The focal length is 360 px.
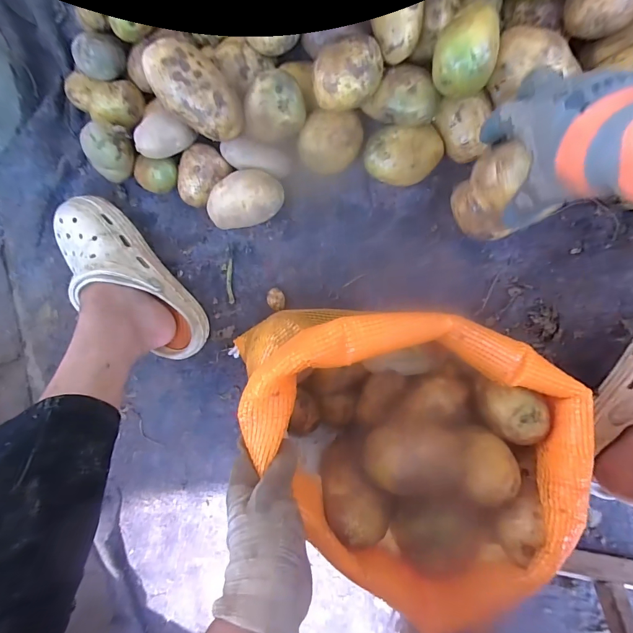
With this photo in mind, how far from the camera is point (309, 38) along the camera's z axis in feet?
1.31

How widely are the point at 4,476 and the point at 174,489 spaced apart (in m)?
0.28

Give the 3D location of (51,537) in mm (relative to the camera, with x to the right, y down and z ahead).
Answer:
(-199, 166, 270)

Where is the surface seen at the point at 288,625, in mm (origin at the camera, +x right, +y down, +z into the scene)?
(-17, 189, 220)

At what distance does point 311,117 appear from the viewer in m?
0.42

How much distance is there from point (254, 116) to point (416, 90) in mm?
177

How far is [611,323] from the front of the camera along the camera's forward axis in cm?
40.7

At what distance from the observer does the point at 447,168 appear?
45.0 cm

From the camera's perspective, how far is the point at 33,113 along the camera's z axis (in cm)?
51.1

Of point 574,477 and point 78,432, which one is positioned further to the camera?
point 78,432

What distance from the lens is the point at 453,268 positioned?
455 mm

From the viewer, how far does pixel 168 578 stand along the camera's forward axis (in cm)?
54.0

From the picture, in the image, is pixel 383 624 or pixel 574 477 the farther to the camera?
pixel 383 624

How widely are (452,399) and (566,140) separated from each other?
24.1cm

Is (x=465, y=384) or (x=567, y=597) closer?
(x=465, y=384)

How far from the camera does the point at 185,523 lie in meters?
0.53

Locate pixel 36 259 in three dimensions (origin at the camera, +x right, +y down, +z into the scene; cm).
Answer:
(-41.3, -8.4, 52.9)

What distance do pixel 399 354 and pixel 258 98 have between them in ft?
1.02

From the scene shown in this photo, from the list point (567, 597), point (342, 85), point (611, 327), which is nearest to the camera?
point (342, 85)

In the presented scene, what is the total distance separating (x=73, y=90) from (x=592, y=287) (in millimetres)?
692

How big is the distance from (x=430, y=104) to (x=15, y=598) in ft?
1.76

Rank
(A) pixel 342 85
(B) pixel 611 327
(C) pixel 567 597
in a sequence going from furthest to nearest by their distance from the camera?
(C) pixel 567 597 > (B) pixel 611 327 > (A) pixel 342 85

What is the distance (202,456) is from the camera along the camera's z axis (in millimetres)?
523
